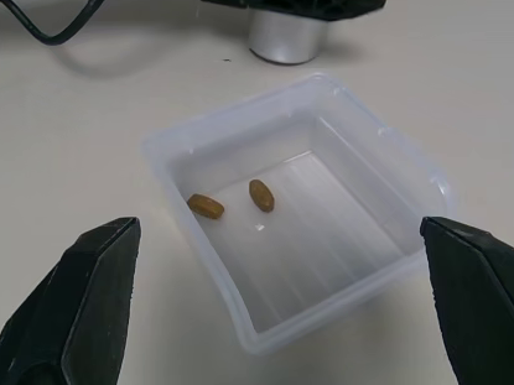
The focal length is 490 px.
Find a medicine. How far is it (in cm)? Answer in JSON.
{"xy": [260, 194], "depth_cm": 23.0}
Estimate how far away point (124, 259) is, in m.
0.11
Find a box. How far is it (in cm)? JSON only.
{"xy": [286, 207], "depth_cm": 23.8}
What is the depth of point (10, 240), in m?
0.23
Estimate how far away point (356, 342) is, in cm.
19.4
